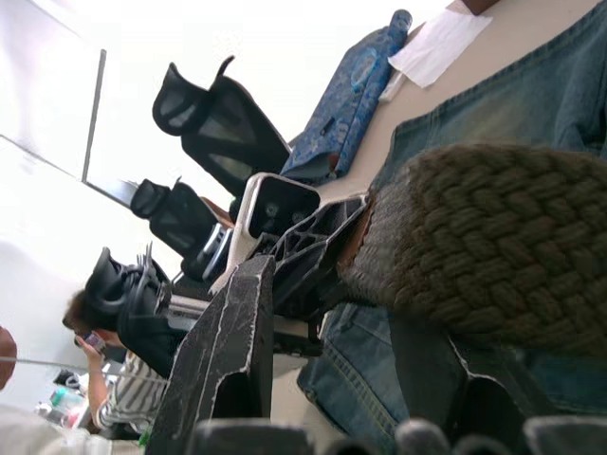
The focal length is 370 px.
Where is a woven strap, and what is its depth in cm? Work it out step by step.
Position in the image: (486, 241)
Edges: (471, 337), (490, 146)
Span in pixels = √((490 − 471)² + (337 − 146)²) = 192 px
Real span ≈ 3.3 cm
Depth = focal length × real span ÷ span in pixels = 370 × 3.3 ÷ 192 = 6.4 cm
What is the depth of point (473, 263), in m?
0.061
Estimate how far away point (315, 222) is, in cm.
13.2
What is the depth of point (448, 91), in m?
0.477
